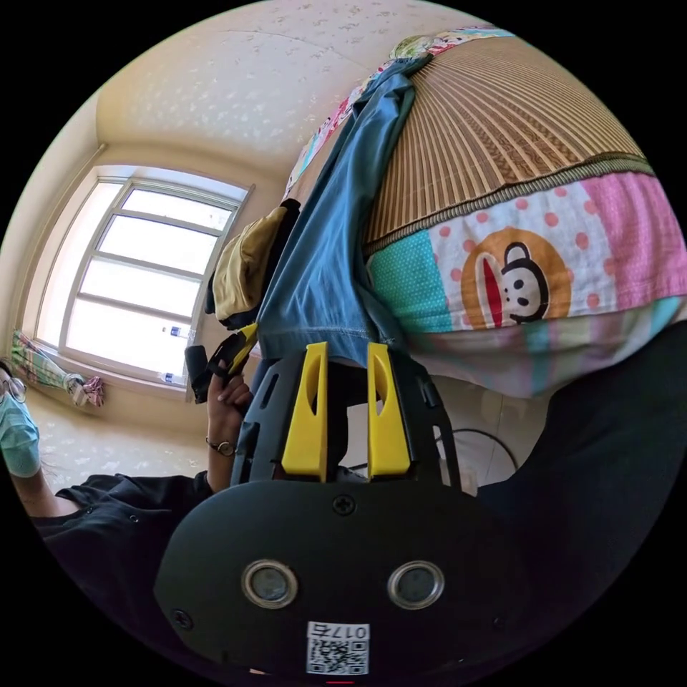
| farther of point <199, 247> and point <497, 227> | point <199, 247> |
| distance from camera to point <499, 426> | 547 millimetres |
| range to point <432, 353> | 176 millimetres |
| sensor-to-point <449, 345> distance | 154 millimetres |
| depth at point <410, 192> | 144 millimetres |
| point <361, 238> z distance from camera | 175 millimetres |
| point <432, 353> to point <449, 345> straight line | 24 millimetres |
